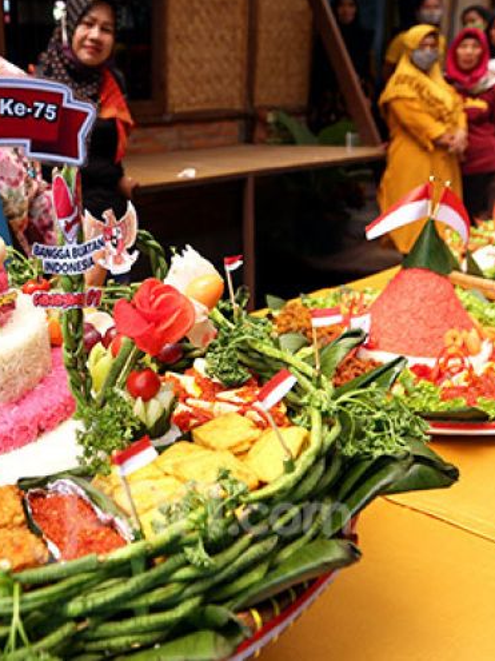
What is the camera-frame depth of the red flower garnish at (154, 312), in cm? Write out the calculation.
Opposite edges: (123, 337), (181, 292)
True span across the line of sight ≈ 8.7 cm
Span in the image = √((181 - 123)² + (337 - 292)²) = 73 px
Focal length ≈ 700 px
Depth = focal length · true span / span in the image = 700 · 8.7 / 73 = 83.4 cm
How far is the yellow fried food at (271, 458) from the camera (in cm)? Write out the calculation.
Opposite edges: (301, 427), (255, 479)
True span across the line of sight ≈ 7.7 cm
Span in the image = √((301 - 255)² + (479 - 427)²) = 69 px
Depth = focal length · true span / span in the image = 700 · 7.7 / 69 = 78.1 cm
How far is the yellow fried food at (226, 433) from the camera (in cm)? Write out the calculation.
Opposite edges: (198, 426), (258, 438)
True span across the line of sight ≈ 7.3 cm
Span in the image = √((258 - 198)² + (438 - 426)²) = 61 px
Depth = focal length · true span / span in the image = 700 · 7.3 / 61 = 83.8 cm
